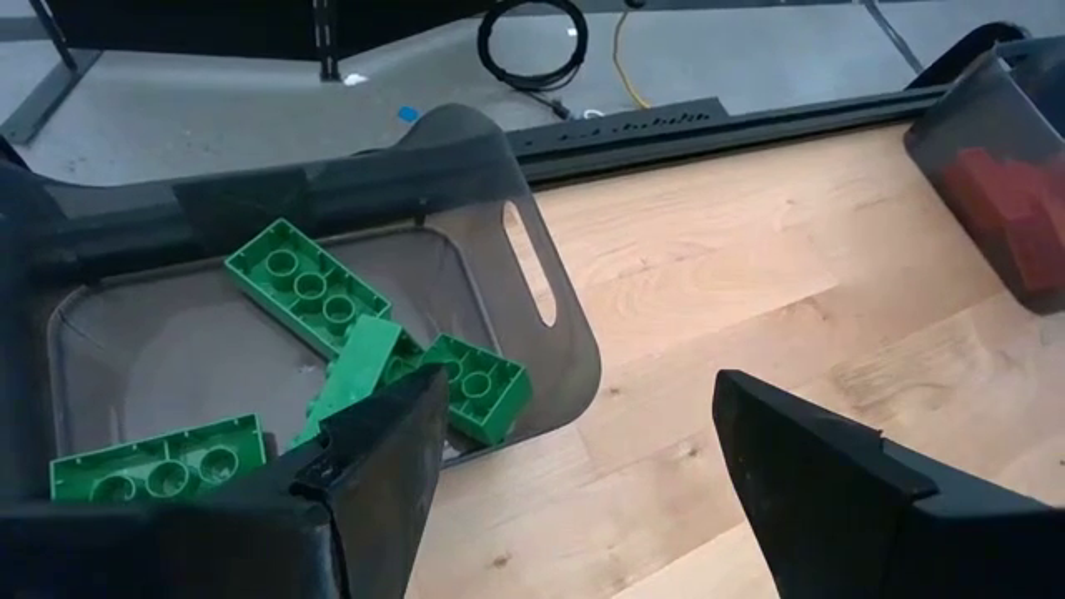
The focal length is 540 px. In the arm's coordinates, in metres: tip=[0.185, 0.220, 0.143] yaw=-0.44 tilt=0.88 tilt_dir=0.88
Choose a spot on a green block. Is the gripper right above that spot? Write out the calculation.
Green block: at (287, 272)
Going straight down, the gripper lands at: (464, 506)
Gap right in the image: about -0.091 m
Gap up in the image: about 0.097 m
Image right, in the arm's axes = (cos(yaw), sin(yaw)) = (cos(-0.44), sin(-0.44)) = (0.905, -0.426)
Image up, in the arm's axes = (-sin(yaw), cos(yaw)) = (0.426, 0.905)
Move = gap right * image right + gap up * image up = -0.091 * (0.905, -0.426) + 0.097 * (0.426, 0.905) = (-0.041, 0.127) m
New position = tip + move = (0.185, 0.220) + (-0.041, 0.127) = (0.144, 0.347) m
Distance to move = sqrt((-0.041)^2 + 0.127^2) = 0.133 m
Lined up (within 0.02 m)? 0.133 >= 0.02, so no
